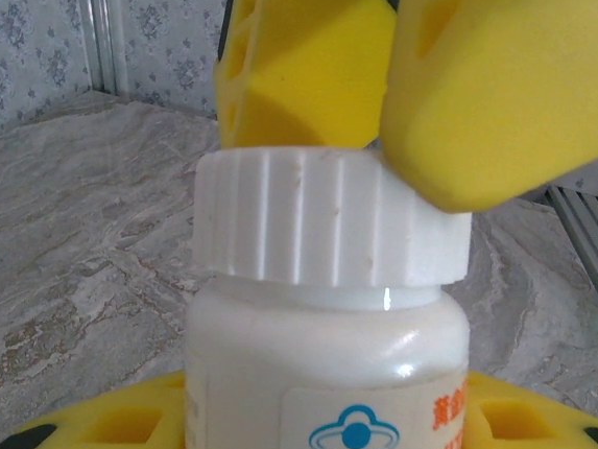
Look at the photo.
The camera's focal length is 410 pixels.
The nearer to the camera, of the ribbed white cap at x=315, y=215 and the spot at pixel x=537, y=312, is the ribbed white cap at x=315, y=215.
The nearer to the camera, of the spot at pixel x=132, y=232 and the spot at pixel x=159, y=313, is the spot at pixel x=159, y=313.
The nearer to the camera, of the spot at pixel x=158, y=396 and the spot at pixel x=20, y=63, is the spot at pixel x=158, y=396.
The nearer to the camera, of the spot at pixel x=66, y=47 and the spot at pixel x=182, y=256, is the spot at pixel x=182, y=256.
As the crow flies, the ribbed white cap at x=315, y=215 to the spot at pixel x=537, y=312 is 0.429 m.
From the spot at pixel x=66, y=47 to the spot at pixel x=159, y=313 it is 0.477 m.
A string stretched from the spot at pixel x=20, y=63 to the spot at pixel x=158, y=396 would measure 0.605 m.
